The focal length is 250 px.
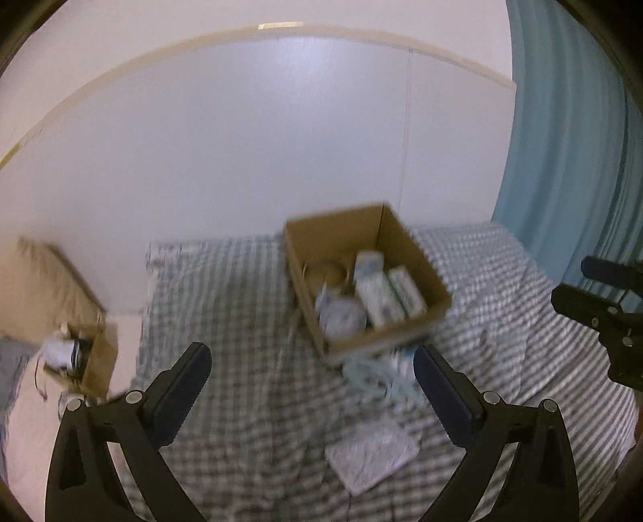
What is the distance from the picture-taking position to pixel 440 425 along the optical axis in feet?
0.780

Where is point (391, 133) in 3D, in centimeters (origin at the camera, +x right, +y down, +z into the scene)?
(15.2, -27.3, 40.4)

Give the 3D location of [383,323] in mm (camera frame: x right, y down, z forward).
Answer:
(87, 58, 289)

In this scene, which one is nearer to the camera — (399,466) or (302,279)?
(399,466)

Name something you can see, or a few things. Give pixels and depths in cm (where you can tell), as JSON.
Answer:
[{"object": "flat white packet", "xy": [371, 456], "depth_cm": 21.9}, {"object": "open cardboard box", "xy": [425, 277], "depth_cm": 33.9}, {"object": "round tin", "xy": [325, 273], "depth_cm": 44.5}, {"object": "beige cushion", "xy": [48, 277]}, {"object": "checked cloth", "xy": [241, 305], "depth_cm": 37.1}, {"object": "teal curtain", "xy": [570, 161]}]

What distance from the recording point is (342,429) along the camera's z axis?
0.255 meters

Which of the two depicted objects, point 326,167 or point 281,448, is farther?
point 326,167

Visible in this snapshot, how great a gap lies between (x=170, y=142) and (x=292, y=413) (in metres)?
0.481

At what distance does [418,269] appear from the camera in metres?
0.357

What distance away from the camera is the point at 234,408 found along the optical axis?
0.278m

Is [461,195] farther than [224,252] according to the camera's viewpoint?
Yes

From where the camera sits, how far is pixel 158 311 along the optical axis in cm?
36.3

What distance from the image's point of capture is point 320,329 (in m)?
0.300

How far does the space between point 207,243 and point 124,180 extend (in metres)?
0.234

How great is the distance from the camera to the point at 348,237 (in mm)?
441

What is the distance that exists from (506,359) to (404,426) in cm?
20.2

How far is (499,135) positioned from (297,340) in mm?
651

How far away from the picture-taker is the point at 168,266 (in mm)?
433
